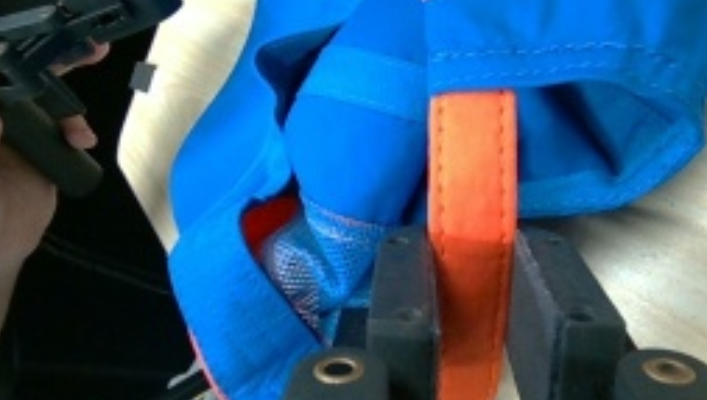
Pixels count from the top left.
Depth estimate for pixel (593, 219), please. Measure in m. 0.120 m
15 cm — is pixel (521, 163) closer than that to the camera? yes
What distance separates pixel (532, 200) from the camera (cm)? 10.4 cm
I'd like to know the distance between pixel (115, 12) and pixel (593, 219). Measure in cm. 21.4 cm
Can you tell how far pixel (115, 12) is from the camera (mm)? 258 mm
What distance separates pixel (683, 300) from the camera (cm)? 10.7 cm
